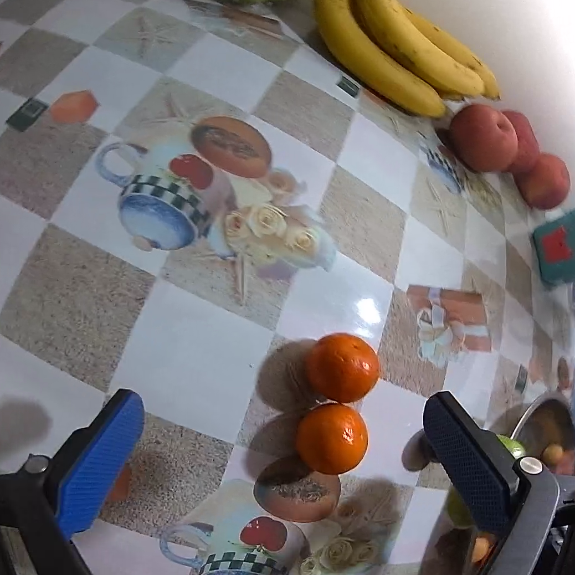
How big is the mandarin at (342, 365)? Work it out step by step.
Real span ~ 3.4 cm
Edge pixels: (322, 395), (362, 339)
Span in the image = sqrt((362 - 322)**2 + (395 - 339)**2) = 69 px
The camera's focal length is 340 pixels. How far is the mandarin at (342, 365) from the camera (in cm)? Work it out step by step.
Depth = focal length * real span / span in the image = 340 * 3.4 / 69 = 16.8 cm
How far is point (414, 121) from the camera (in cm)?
27.9
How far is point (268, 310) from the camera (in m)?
0.18
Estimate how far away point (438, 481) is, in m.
0.20
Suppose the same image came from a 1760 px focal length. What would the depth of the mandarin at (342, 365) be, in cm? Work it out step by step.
Depth = focal length * real span / span in the image = 1760 * 3.4 / 69 = 86.7 cm
